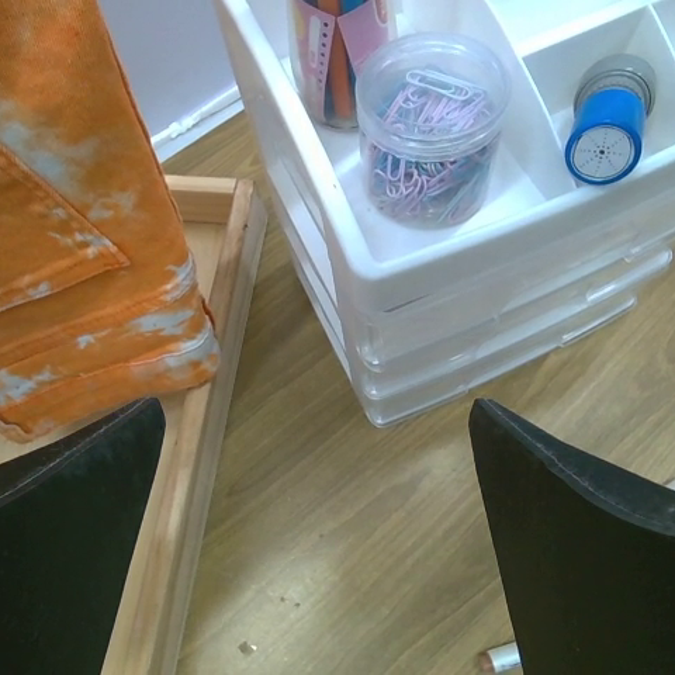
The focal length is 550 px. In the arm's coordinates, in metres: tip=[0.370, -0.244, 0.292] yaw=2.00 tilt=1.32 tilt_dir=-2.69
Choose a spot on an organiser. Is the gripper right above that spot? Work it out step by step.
Organiser: pixel (393, 287)
Where the gripper would land: (360, 533)
Gap right in the picture: about 0.025 m
Gap up in the picture: about 0.069 m
Picture right, in the arm's axes = (cos(yaw), sin(yaw)) = (cos(2.00), sin(2.00)) = (-0.416, 0.909)
Picture up, in the arm's axes = (-sin(yaw), cos(yaw)) = (-0.909, -0.416)
Move = gap right * picture right + gap up * picture up = 0.025 * (-0.416, 0.909) + 0.069 * (-0.909, -0.416) = (-0.073, -0.006) m
New position = tip + move = (0.370, -0.244) + (-0.073, -0.006) = (0.297, -0.250) m
Distance to move = sqrt((-0.073)^2 + (-0.006)^2) = 0.073 m
Lined up (within 0.02 m)? 0.073 >= 0.02, so no
